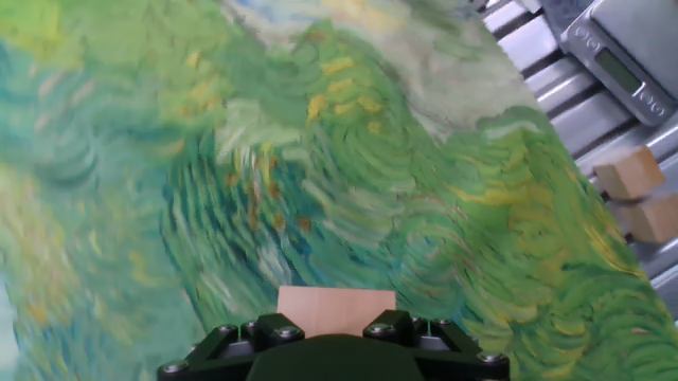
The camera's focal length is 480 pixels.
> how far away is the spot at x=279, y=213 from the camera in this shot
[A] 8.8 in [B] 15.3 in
B
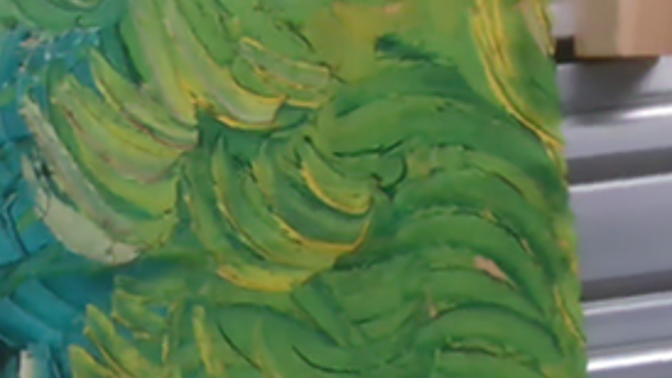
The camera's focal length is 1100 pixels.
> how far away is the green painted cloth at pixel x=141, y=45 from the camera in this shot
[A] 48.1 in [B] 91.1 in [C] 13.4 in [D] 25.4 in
C
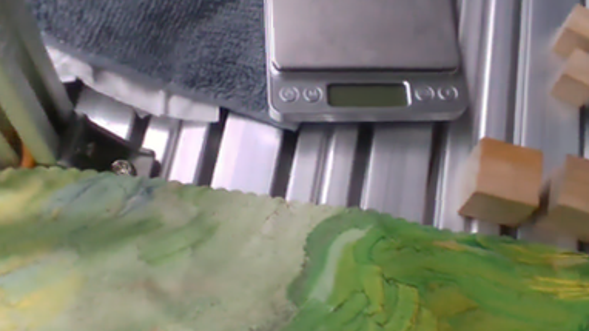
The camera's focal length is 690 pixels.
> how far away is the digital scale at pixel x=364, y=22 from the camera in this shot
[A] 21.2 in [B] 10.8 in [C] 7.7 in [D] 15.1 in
D
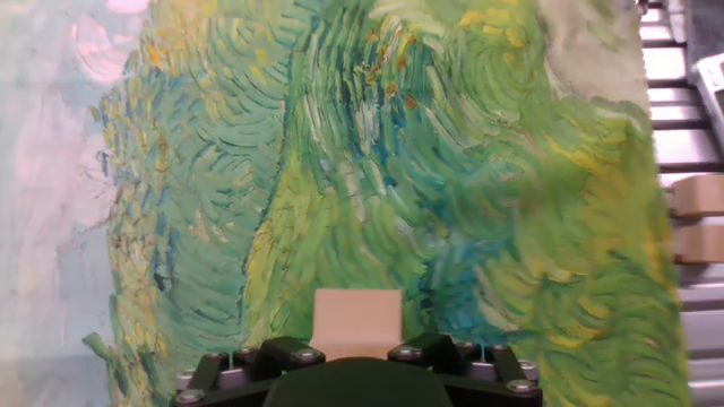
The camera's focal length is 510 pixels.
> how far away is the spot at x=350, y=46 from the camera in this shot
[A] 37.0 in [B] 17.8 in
B
